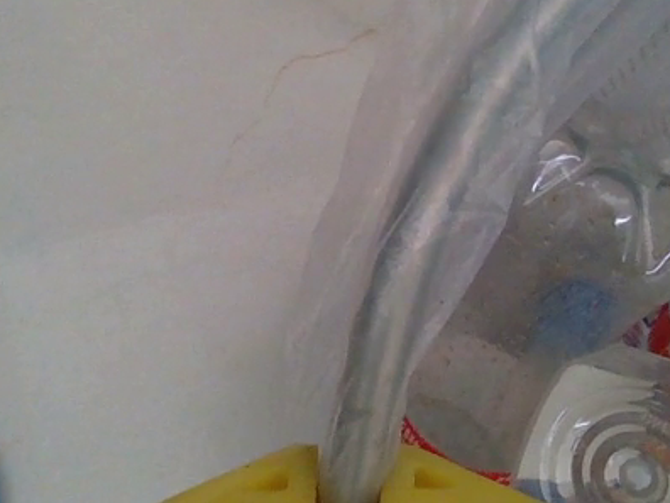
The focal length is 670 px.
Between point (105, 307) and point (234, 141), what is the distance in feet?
0.370

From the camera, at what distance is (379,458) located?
3.24 inches

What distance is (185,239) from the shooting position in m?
0.359

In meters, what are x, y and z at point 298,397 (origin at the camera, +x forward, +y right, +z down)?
(0.352, -0.019, 0.076)

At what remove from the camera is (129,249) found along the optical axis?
1.164 feet

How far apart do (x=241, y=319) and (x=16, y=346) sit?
0.115 metres

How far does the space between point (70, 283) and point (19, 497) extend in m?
0.107

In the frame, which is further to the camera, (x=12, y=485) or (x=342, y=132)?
(x=342, y=132)

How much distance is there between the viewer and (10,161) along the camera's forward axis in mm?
355

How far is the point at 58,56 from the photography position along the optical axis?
0.367 meters

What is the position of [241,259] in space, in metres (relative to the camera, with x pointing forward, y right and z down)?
(0.361, -0.051, 0.004)

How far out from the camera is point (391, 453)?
8.3 cm

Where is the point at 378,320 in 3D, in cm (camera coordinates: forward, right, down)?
(8.8, 0.6, 0.9)

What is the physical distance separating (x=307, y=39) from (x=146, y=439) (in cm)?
23.7

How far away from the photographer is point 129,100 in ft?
1.207

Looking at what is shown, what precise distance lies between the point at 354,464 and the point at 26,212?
32.1 centimetres

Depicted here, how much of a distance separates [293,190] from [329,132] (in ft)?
0.130

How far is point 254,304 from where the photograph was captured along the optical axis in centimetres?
35.7

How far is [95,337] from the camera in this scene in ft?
1.134

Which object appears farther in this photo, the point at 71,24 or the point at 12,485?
the point at 71,24
